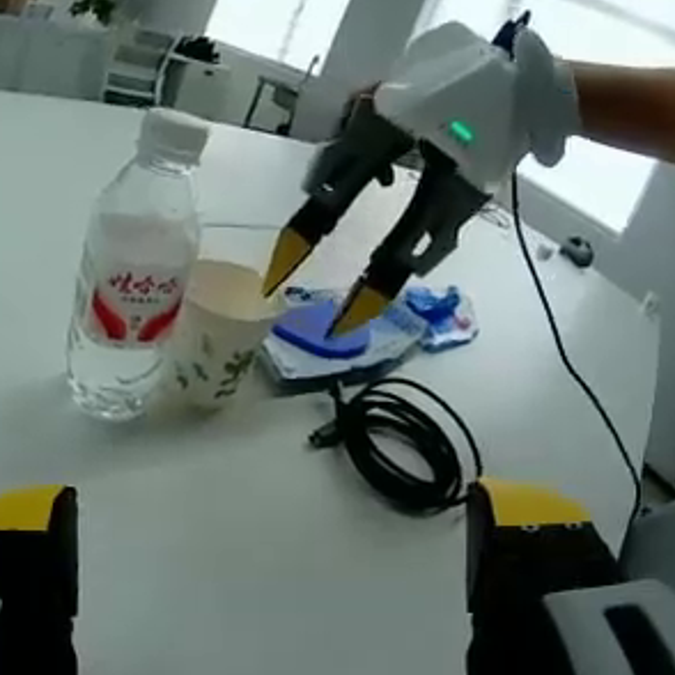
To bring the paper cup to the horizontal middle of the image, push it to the right.
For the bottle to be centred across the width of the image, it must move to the right.
